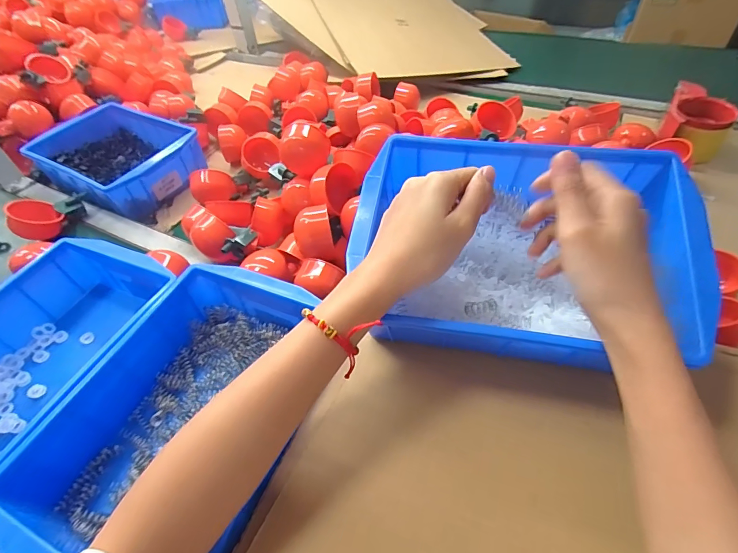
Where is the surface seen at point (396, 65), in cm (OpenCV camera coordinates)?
(5.9, -45.6, 84.5)

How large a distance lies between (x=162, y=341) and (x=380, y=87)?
599 millimetres

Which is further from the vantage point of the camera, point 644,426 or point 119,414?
point 119,414

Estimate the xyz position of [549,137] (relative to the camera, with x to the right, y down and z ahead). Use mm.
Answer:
(262, -201, 567)

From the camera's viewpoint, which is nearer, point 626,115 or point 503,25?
point 626,115

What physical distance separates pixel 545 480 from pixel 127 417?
35.9 centimetres

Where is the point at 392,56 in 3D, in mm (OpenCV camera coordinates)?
(52, -482, 855)

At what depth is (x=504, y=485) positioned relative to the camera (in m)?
0.271

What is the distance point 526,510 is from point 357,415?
132mm

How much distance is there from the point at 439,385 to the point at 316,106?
0.603 meters

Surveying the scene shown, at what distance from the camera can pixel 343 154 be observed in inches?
19.68

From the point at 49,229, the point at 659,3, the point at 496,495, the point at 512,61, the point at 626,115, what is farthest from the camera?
the point at 659,3

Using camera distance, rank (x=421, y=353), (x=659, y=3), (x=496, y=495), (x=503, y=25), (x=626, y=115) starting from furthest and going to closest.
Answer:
(x=503, y=25), (x=659, y=3), (x=626, y=115), (x=421, y=353), (x=496, y=495)

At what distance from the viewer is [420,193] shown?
27.0cm

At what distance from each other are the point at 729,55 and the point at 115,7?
1533mm

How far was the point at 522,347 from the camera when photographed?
0.973 feet

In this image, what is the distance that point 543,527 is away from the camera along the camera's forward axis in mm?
257

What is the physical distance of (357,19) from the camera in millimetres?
890

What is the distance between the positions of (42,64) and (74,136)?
16.9 centimetres

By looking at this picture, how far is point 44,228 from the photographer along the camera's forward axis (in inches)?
22.57

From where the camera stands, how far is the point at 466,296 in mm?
327

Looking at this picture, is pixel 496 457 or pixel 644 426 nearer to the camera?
pixel 644 426

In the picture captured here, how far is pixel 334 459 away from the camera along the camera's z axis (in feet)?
0.942
